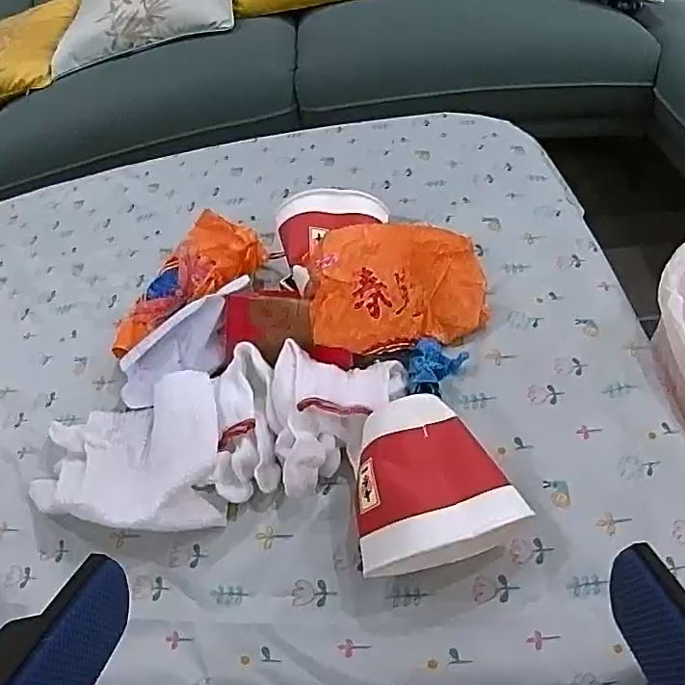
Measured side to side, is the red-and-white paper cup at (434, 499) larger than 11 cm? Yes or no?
no
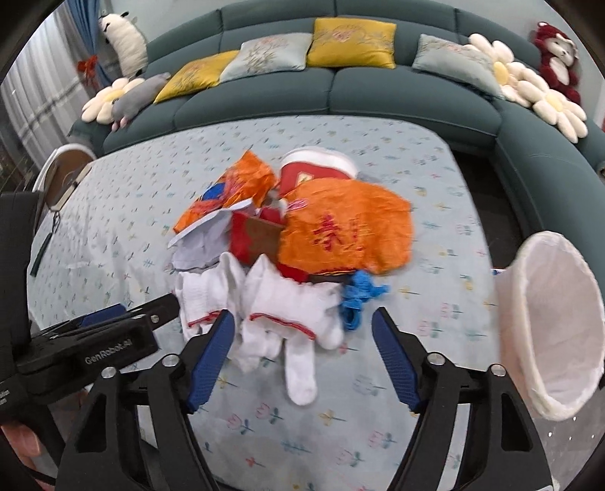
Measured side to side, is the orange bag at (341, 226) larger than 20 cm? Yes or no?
no
